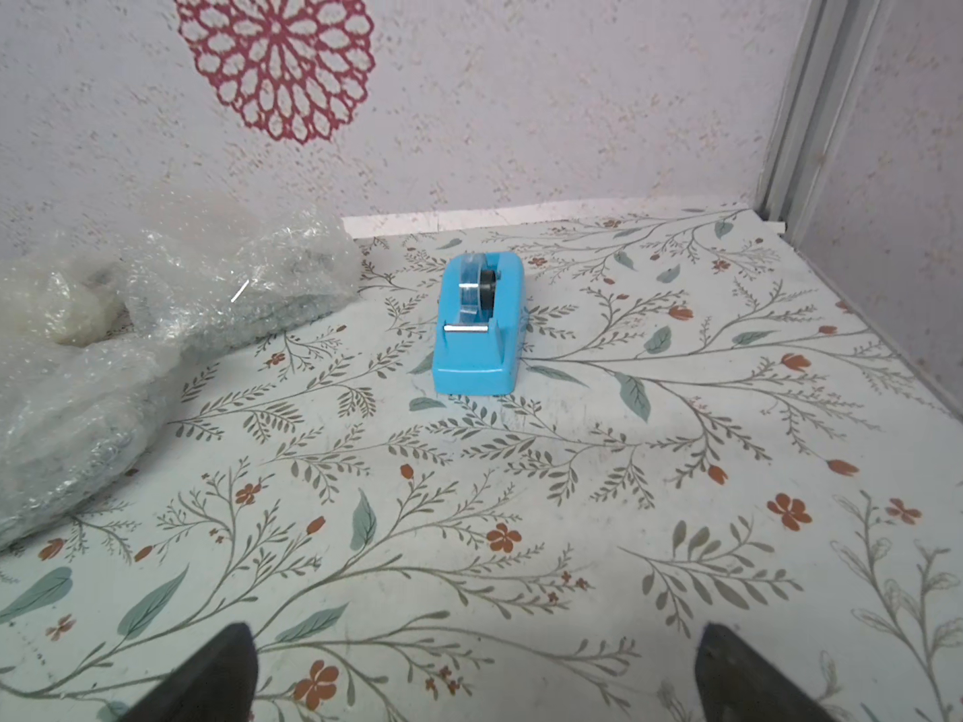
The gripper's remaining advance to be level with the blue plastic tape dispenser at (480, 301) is 218mm.
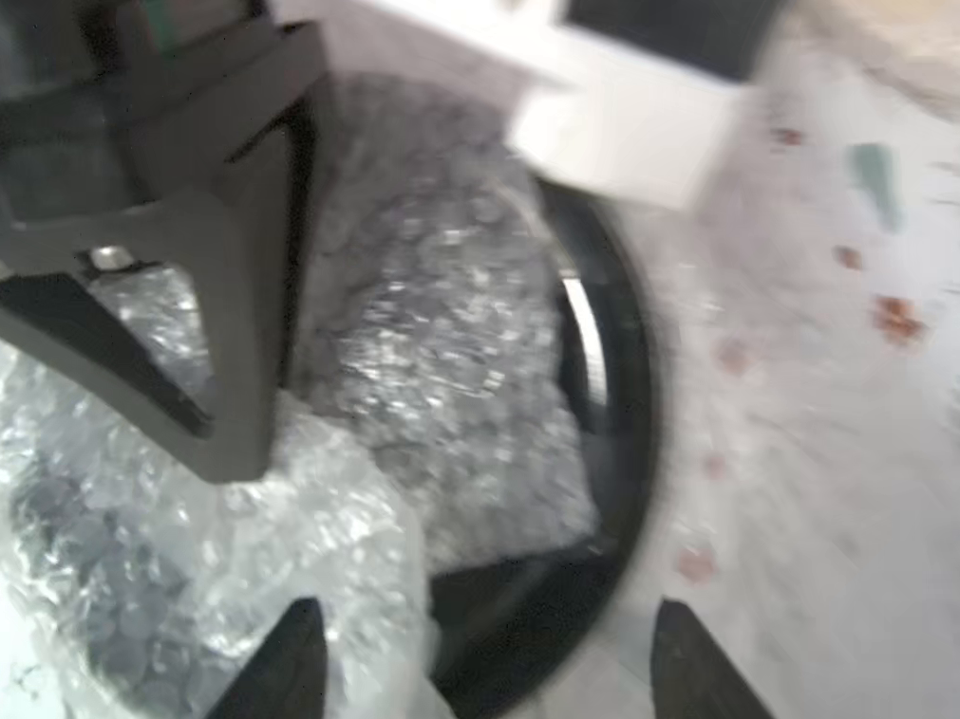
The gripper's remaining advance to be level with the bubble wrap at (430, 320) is 93mm.
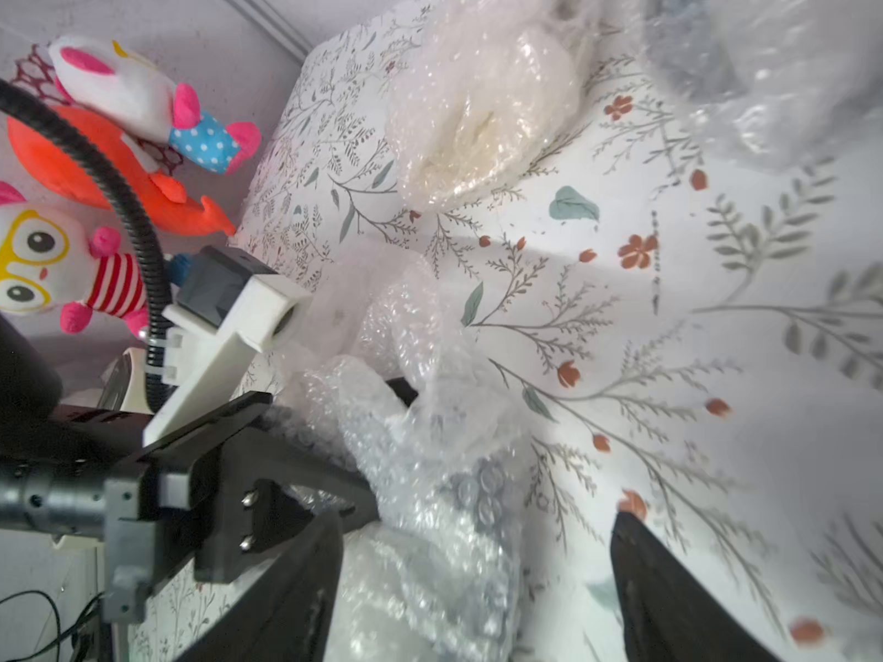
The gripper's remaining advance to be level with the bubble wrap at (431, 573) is 32mm.
